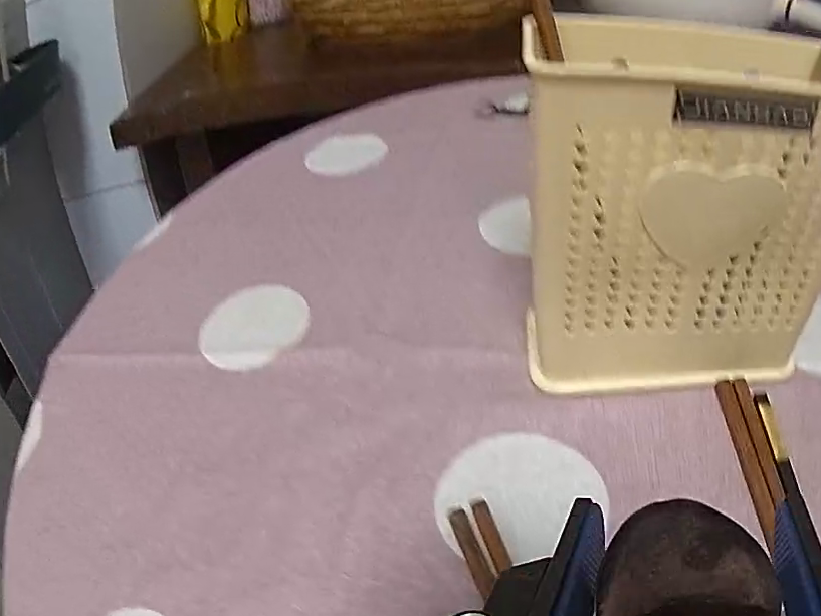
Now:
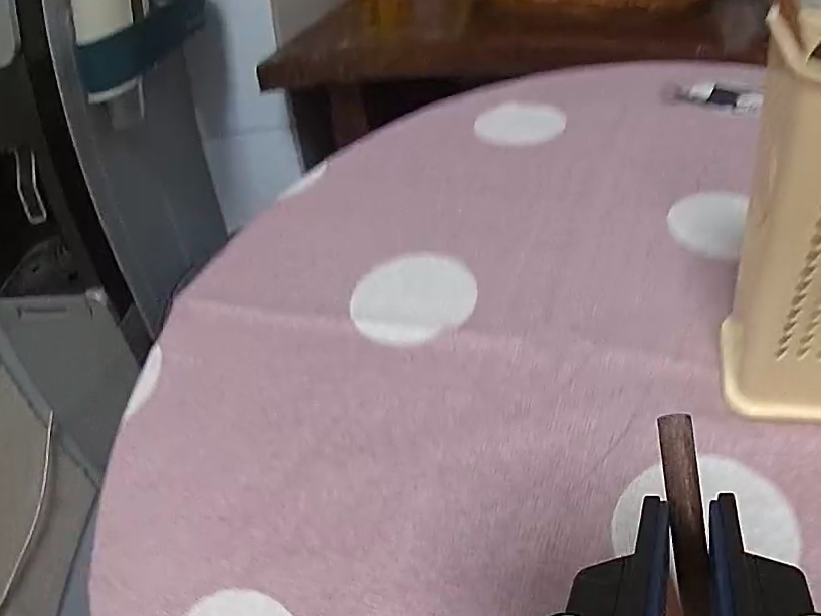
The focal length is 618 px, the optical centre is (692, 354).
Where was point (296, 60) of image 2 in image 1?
[145, 115]
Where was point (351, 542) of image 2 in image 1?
[214, 550]
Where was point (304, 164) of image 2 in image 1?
[158, 215]
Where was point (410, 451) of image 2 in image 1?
[258, 463]
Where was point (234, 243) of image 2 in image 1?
[96, 297]
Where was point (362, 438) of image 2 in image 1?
[216, 457]
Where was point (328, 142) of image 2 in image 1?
[179, 191]
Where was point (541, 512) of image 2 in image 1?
[372, 502]
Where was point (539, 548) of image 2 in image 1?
[373, 533]
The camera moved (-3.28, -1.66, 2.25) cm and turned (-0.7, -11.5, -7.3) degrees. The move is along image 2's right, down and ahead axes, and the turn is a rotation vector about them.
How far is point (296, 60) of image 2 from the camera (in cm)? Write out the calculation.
Same point in image 1: (145, 115)
Lens distortion: too large to triangulate
Depth by eye ≈ 54.0 cm
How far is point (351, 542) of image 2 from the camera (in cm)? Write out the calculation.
Same point in image 1: (214, 550)
Lens distortion: too large to triangulate
Depth by eye ≈ 20.1 cm
